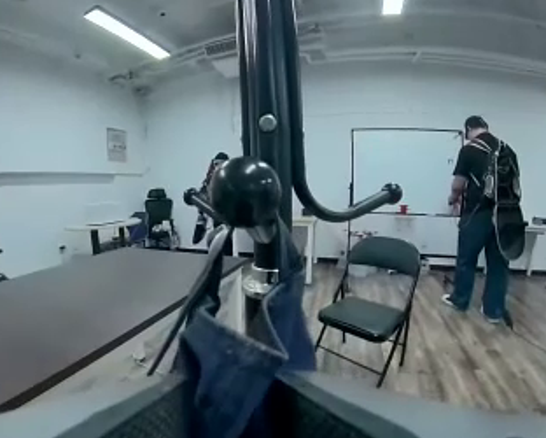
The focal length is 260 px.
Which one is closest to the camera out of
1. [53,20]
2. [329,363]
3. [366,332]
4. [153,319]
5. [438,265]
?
[153,319]

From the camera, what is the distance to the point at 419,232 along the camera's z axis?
3249mm

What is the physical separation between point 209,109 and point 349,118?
2025 mm

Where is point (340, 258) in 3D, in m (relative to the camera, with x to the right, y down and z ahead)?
(0.935, 0.534, 3.621)

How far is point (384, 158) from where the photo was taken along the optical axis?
8.775ft

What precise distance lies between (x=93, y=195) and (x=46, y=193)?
0.764 meters

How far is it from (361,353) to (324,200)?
88.57 inches

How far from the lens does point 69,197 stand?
114.59 inches

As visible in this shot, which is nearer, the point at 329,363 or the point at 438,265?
the point at 329,363

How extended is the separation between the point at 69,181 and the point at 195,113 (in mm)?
2130

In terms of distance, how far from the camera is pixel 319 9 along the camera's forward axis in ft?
9.516

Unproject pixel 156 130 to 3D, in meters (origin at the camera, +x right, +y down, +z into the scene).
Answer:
(-1.922, -1.535, 4.088)

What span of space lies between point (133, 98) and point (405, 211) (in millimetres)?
4374

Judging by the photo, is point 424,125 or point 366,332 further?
point 424,125

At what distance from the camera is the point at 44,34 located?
2.035m

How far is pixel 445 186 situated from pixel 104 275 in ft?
9.917

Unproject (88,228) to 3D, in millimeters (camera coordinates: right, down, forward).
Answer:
(-2122, 85, 2593)

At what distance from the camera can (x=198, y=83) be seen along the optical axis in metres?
3.804

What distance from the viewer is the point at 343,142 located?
3.445 metres

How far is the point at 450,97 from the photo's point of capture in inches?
120.86

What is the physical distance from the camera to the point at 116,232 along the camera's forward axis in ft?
10.470

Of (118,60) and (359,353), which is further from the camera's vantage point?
(118,60)

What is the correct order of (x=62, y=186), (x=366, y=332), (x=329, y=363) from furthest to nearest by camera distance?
(x=62, y=186) → (x=329, y=363) → (x=366, y=332)
